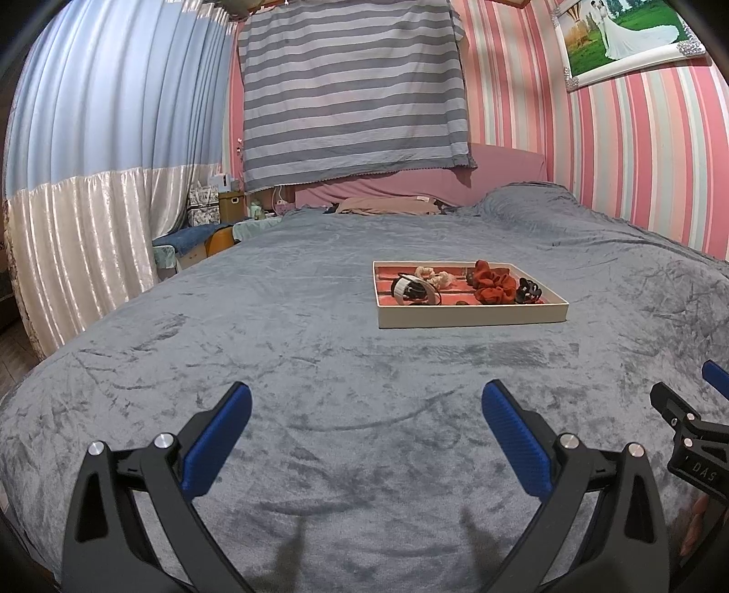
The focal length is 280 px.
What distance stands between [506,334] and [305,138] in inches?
78.55

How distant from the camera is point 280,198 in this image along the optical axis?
6.640ft

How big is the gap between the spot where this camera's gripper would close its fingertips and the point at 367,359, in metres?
0.200

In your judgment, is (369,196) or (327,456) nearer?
(327,456)

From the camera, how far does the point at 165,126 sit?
4.274 ft

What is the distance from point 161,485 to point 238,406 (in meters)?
0.047

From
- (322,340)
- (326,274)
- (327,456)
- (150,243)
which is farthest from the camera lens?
(150,243)

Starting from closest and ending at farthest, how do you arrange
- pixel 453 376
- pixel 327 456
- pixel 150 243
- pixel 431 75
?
pixel 327 456 < pixel 453 376 < pixel 150 243 < pixel 431 75

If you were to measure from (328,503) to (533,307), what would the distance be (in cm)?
38.8

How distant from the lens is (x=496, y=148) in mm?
1762

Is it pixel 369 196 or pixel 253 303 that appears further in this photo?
pixel 369 196

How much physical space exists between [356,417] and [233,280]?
0.493m

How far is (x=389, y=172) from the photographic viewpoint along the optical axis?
6.135 ft

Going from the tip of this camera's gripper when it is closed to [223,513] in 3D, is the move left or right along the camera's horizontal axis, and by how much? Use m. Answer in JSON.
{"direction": "left", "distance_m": 0.103}

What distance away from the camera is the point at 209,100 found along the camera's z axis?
5.350 feet

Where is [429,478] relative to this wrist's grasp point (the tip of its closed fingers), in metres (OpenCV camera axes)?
(0.047, 0.100, 0.046)

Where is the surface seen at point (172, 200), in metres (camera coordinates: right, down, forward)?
(-1.437, -0.725, 1.621)

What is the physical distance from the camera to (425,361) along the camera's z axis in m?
0.318

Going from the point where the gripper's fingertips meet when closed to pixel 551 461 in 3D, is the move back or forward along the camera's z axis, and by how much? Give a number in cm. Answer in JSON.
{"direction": "back", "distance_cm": 7.5}

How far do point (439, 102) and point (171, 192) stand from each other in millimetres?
2064

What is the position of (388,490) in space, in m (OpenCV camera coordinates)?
(0.016, 0.138, 0.169)

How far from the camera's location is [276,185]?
1947mm

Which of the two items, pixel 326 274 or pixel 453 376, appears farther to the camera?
pixel 326 274

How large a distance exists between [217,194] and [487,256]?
199.5 centimetres

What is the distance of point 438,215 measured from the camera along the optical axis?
157.9 centimetres

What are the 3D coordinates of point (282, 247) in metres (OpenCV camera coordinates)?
(-0.283, -0.175, 0.907)

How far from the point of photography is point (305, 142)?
181.0 centimetres
